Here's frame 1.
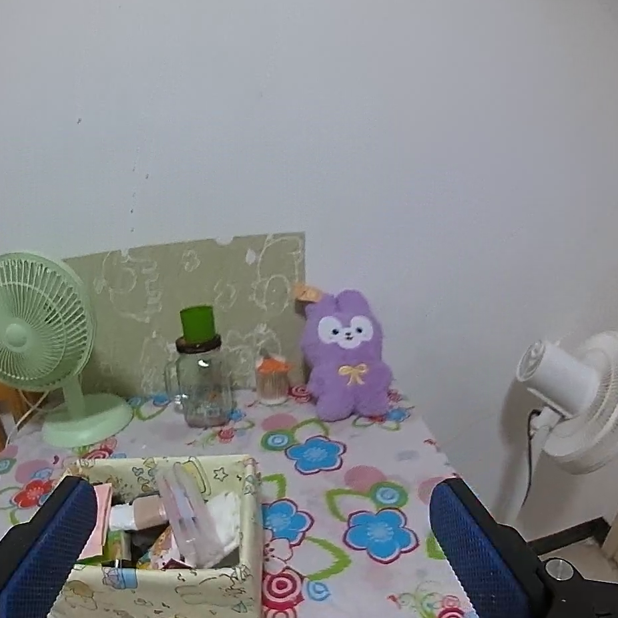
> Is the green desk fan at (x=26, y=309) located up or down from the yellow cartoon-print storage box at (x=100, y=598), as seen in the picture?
up
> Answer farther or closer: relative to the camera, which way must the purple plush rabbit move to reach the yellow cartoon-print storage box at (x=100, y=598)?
closer
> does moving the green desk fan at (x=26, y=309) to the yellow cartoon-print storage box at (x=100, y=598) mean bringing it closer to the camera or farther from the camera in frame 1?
closer
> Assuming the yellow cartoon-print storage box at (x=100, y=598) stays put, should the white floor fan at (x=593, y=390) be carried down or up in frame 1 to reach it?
down
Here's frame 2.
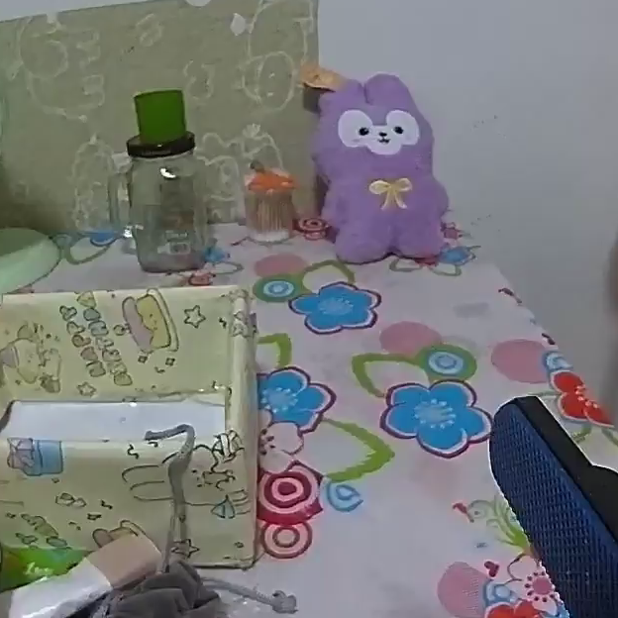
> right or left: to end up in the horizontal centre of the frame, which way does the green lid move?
right
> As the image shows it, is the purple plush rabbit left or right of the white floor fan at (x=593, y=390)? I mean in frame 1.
left
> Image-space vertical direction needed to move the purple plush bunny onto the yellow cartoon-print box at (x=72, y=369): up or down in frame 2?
down
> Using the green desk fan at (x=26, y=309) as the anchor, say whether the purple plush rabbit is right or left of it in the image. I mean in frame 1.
right
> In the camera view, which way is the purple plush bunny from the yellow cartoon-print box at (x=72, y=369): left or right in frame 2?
right
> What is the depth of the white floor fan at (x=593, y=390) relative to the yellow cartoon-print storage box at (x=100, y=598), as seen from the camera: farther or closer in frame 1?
farther
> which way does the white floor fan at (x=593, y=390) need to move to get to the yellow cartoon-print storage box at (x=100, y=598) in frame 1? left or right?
left
